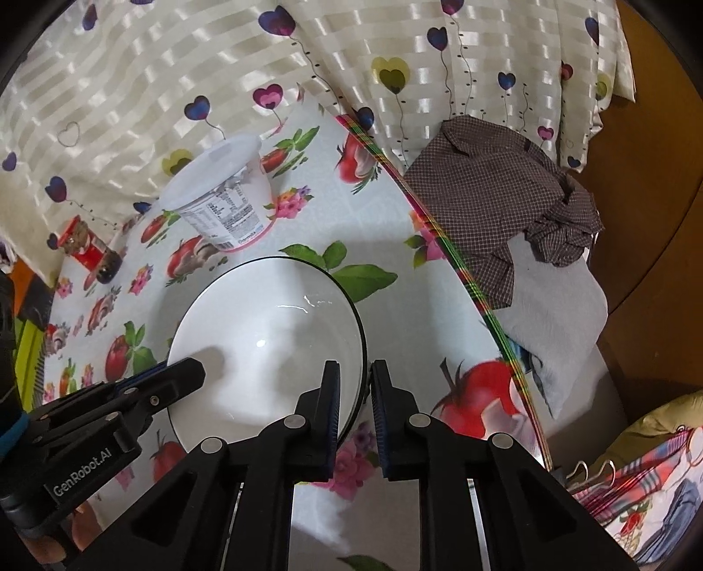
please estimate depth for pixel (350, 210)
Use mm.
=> Maybe 243 mm.
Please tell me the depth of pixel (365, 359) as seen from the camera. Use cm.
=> 10.7 cm, roughly.
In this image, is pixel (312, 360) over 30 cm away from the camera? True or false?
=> false
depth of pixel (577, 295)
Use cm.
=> 35.8 cm, roughly.
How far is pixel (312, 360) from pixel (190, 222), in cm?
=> Roughly 18.8 cm in a straight line.
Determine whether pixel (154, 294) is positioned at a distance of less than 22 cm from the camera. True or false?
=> false
